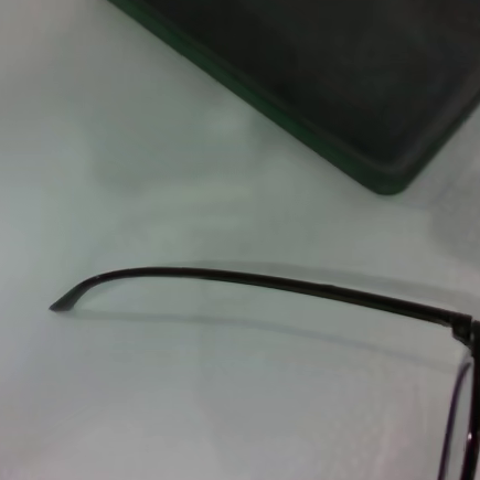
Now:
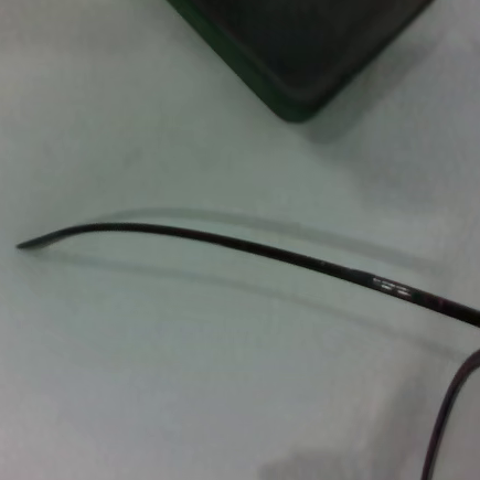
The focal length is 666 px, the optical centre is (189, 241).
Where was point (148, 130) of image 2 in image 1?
[258, 215]
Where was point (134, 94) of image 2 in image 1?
[242, 185]
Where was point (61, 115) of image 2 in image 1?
[181, 212]
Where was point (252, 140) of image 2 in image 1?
[355, 211]
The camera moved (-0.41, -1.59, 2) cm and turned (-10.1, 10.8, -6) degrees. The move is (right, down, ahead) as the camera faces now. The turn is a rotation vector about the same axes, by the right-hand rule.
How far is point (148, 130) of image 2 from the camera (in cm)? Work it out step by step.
Match in image 1: (258, 215)
Lens distortion: small
Without the rotation = (258, 215) rotated by (10.1, -10.8, 6) degrees = (141, 96)
Parallax in y = 96 - 130 = -34 px
Pixels from centre = 96 - 241 = -145 px
Depth = (focal length * move down - pixels from centre * move ahead) / parallax = (666 * (-1.59) - (-145) * 2) / (-34) = (-1058.94 - (-290)) / (-34) = -768.94 / (-34) = 22.6 cm
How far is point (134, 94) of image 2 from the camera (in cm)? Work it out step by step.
Match in image 1: (242, 185)
Lens distortion: small
Without the rotation = (242, 185) rotated by (10.1, -10.8, 6) degrees = (128, 63)
Parallax in y = 63 - 94 = -31 px
Pixels from centre = 63 - 241 = -178 px
Depth = (focal length * move down - pixels from centre * move ahead) / parallax = (666 * (-1.59) - (-178) * 2) / (-31) = (-1058.94 - (-356)) / (-31) = -702.94 / (-31) = 22.7 cm
